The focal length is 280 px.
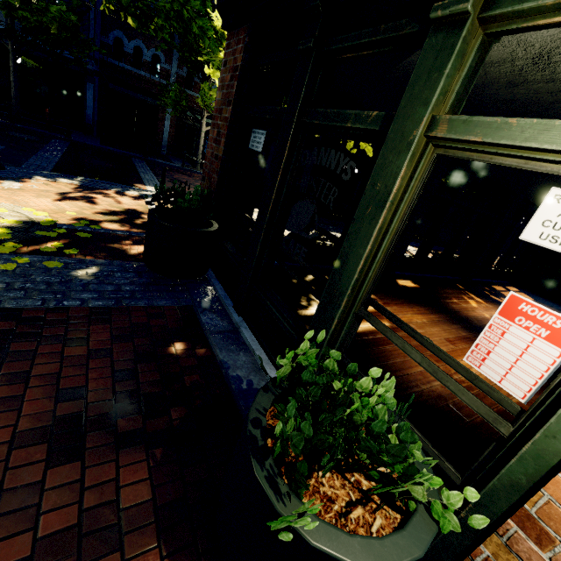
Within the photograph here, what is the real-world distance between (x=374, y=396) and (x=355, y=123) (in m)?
2.00

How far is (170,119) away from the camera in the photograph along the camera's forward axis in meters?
18.6

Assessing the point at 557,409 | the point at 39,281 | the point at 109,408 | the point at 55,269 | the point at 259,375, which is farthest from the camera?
the point at 55,269

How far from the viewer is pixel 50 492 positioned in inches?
65.1

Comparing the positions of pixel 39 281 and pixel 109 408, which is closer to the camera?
pixel 109 408

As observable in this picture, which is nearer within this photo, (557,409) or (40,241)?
(557,409)

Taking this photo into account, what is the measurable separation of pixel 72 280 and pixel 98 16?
1932cm

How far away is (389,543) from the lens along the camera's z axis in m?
1.12

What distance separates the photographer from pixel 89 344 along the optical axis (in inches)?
107

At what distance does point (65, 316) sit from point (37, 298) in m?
0.42

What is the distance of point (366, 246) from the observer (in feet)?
6.68

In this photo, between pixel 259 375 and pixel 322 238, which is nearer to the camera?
pixel 259 375

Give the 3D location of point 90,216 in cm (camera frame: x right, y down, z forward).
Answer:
(-378, -128, 559)

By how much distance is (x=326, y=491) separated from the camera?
1.30 metres

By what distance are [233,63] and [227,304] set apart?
134 inches

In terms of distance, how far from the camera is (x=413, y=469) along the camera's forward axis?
1.14m

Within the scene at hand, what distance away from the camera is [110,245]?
15.5 ft

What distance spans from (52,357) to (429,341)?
3.05 m

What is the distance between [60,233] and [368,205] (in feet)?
16.2

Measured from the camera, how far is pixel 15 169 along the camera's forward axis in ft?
23.1

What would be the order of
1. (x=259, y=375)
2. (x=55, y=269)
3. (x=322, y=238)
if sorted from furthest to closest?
(x=322, y=238), (x=55, y=269), (x=259, y=375)

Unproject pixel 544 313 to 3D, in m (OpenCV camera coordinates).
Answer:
(1.28, 0.16, 1.36)

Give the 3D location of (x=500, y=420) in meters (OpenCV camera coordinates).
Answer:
(1.13, 0.72, 1.44)
